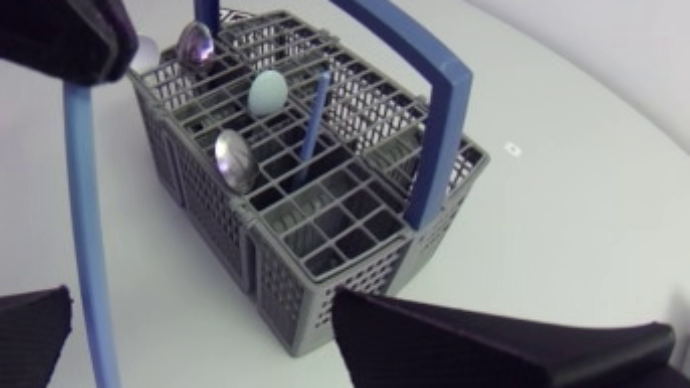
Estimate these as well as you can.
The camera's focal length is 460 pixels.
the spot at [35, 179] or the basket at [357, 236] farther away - the spot at [35, 179]
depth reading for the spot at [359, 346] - 0.096m
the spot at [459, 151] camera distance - 0.281m
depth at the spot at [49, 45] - 0.063m
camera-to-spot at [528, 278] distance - 0.374m
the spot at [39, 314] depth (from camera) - 0.074m
